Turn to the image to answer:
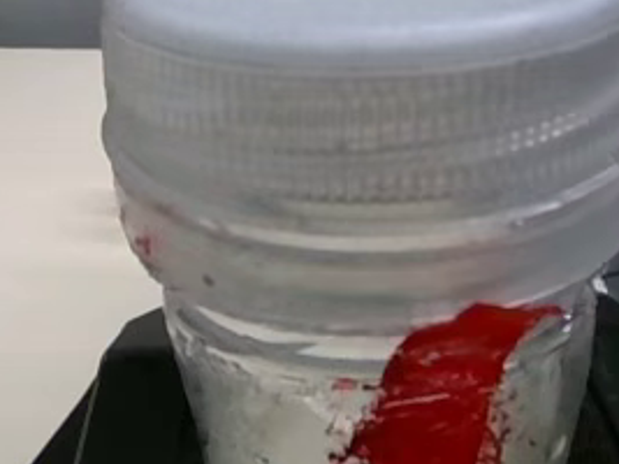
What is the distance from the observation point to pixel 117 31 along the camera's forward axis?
0.06 meters

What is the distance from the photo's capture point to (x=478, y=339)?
0.192ft

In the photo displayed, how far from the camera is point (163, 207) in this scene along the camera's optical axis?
0.06 metres

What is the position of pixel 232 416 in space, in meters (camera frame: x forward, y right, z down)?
(0.065, -0.005, 0.013)

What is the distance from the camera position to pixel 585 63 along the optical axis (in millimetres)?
55

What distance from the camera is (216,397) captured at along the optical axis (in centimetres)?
6.5

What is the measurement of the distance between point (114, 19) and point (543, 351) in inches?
1.40

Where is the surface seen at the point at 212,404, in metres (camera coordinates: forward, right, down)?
(0.065, -0.007, 0.012)

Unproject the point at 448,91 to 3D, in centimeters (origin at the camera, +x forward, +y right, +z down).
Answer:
(5.3, 0.8, -0.8)

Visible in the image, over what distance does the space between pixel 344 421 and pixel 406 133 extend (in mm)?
20

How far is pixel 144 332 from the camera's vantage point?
7.5cm

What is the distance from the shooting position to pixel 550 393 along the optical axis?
64mm

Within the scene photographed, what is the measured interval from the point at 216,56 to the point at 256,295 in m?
0.01

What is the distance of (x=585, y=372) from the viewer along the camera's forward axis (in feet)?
0.22

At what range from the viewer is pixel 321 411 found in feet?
0.20
